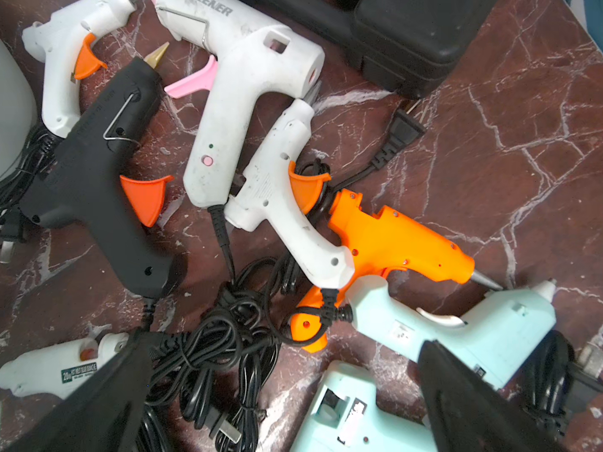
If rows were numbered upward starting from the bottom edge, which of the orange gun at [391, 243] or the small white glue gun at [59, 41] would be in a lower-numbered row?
The orange gun.
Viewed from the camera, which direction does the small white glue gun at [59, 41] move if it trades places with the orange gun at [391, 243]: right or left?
Right.
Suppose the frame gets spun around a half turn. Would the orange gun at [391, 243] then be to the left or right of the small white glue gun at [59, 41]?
Left.
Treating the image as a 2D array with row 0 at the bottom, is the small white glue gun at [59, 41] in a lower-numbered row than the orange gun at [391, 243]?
No.
